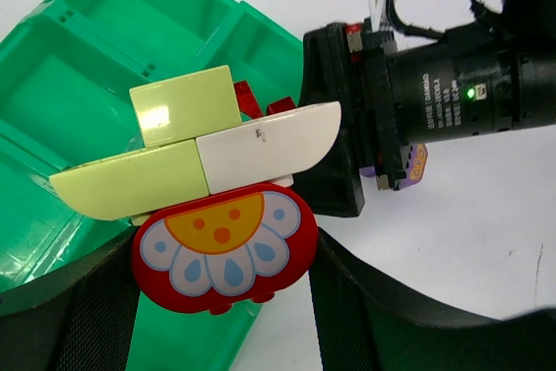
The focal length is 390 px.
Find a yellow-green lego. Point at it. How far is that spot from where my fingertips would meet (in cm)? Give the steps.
Where the fingertips would meet: at (227, 231), depth ≈ 14.9 cm
Yellow-green lego: at (177, 109), depth ≈ 11.9 cm
Ahead = object depth − fingertip depth = 11.9 − 14.9 = -3.0 cm
Right of the fingertips ≈ -1.4 cm
Down from the fingertips ≈ -4.1 cm
Distance = √(ahead² + right² + down²) = √((-3.0)² + (-1.4)² + (-4.1)²) = 5.3 cm
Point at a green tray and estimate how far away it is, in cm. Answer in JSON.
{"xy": [43, 108], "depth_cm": 39.6}
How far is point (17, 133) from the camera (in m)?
0.312
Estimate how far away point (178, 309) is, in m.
0.129
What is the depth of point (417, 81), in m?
0.202
